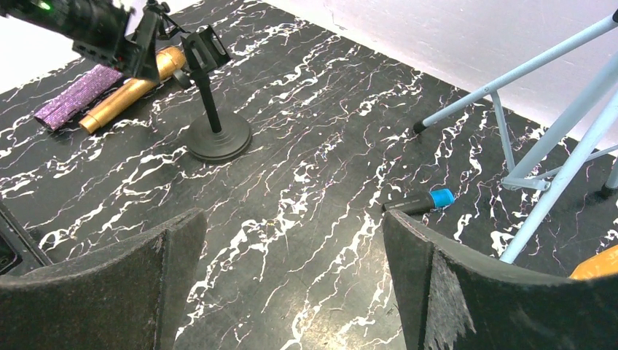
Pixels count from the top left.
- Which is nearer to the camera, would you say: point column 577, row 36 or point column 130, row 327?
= point column 130, row 327
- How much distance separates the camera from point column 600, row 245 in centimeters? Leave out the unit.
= 44.6
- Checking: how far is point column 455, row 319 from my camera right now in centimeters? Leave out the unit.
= 7.8
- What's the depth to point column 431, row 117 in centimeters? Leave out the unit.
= 52.7
